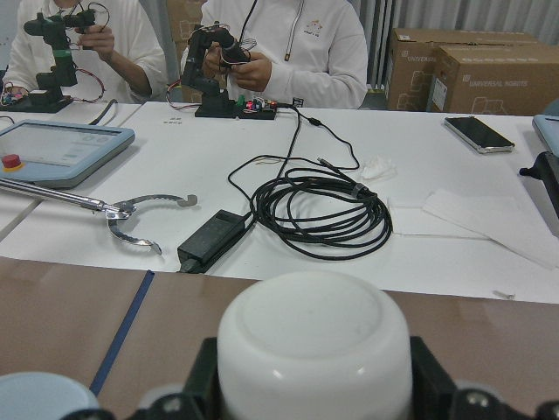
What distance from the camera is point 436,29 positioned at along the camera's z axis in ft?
8.824

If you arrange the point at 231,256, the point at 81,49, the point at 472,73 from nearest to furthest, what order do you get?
the point at 231,256 < the point at 81,49 < the point at 472,73

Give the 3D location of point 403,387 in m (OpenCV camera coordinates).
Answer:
(0.033, 0.051, 0.114)

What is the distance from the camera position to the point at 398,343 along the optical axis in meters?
0.114

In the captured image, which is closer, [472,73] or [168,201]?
[168,201]

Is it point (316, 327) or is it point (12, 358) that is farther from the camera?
point (12, 358)

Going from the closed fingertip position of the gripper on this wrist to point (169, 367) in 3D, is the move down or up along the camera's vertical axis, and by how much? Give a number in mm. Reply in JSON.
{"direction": "down", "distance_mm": 82}

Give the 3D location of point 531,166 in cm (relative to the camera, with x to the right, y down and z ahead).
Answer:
(47.8, -7.9, 78.0)

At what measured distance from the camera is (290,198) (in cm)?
67.0

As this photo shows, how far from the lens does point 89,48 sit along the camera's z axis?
1.082m

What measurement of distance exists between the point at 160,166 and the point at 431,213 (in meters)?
0.507

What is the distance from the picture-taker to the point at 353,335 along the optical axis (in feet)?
0.370

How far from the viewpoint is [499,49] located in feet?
7.575

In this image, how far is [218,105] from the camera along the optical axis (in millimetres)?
976

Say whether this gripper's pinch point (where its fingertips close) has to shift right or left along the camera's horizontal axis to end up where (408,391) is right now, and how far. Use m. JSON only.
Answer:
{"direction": "right", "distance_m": 0.026}

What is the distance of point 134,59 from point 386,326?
1424 mm

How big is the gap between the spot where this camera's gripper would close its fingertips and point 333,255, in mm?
427

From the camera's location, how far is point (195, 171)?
77.2 cm

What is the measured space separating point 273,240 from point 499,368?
1.121 feet

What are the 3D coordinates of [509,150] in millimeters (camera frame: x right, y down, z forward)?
(463, -118, 829)

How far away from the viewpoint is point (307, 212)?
2.179ft

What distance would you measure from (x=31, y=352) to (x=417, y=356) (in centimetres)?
37.3

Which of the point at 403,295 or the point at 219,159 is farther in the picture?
the point at 219,159

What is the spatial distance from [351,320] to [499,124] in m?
0.971

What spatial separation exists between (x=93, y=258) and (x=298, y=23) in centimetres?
92.7

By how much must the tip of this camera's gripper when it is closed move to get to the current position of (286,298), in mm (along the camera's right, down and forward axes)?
(-10, -30, -29)

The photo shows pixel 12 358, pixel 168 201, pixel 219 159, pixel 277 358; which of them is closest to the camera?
pixel 277 358
